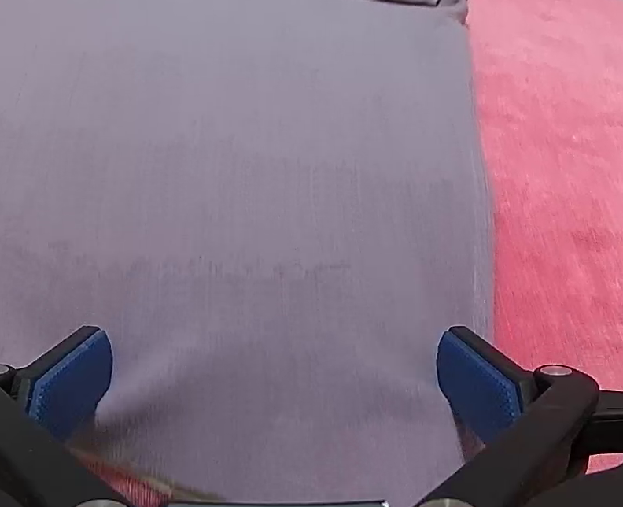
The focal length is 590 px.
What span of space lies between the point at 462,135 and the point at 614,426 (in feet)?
0.54

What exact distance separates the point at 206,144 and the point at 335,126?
2.01 inches

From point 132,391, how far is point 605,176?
0.649ft

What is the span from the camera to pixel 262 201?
0.19 metres

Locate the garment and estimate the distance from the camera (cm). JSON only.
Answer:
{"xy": [145, 149], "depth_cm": 20.2}

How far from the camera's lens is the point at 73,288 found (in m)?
0.15

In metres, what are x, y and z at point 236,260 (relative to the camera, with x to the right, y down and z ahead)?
(-0.021, 0.002, 0.168)

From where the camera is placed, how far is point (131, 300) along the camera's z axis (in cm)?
15.5

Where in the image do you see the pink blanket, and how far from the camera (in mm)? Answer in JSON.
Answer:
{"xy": [617, 172], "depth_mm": 228}

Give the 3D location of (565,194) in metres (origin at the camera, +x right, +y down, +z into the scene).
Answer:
(0.096, -0.021, 0.206)

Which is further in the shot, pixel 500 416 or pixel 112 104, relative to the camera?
pixel 112 104

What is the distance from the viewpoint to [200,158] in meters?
0.20

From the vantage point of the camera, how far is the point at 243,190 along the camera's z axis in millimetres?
190

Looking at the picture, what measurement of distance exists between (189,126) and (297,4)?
166 millimetres

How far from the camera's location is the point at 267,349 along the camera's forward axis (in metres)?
0.15

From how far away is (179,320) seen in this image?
152 mm

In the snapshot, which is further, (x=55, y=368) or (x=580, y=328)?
(x=580, y=328)

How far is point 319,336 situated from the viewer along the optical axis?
0.502ft

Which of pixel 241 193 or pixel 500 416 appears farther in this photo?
pixel 241 193
